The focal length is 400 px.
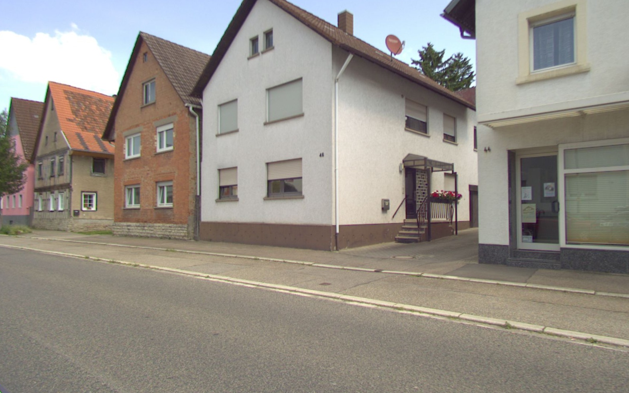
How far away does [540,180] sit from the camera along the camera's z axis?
10336 millimetres

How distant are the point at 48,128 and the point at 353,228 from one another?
3104cm

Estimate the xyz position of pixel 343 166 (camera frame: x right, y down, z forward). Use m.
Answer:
(0.93, -0.94, 12.95)

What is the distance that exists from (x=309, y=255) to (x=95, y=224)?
24851 mm

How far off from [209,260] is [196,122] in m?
8.69

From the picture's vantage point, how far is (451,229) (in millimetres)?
16273

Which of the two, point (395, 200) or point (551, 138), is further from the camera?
point (395, 200)

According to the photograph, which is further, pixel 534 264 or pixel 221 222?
pixel 221 222

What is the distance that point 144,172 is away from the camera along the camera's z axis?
21.0 meters

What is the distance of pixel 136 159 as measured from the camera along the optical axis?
21.6 metres

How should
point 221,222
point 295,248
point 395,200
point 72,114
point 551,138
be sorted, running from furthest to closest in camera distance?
point 72,114, point 221,222, point 395,200, point 295,248, point 551,138

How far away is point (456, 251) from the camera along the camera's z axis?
39.6 feet

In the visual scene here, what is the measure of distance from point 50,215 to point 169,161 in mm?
19414

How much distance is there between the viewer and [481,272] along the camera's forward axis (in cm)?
826

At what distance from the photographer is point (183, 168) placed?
18.4m

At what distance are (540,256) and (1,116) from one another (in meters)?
37.1

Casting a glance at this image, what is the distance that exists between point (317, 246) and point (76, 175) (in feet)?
80.5

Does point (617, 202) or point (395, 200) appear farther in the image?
point (395, 200)

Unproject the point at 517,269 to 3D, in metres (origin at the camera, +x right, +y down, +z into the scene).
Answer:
(4.27, 1.50, 8.33)

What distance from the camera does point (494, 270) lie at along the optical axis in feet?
27.6

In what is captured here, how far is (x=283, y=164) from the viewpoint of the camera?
47.0 feet

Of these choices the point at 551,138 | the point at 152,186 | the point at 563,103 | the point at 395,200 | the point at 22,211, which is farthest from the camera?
the point at 22,211

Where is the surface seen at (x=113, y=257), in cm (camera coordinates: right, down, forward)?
(-677, 200, 1342)
